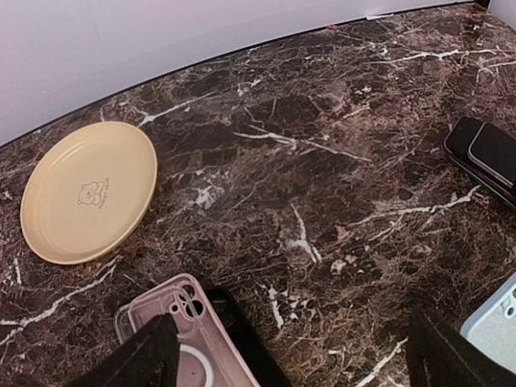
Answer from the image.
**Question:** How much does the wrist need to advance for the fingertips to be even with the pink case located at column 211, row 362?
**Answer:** 7.8 cm.

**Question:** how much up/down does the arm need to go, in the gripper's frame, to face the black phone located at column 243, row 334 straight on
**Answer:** 16.1 cm down.

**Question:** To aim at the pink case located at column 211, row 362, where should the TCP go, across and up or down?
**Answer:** 6.3 cm left, then 15.7 cm down.

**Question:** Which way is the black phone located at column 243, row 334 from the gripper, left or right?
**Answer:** Left.

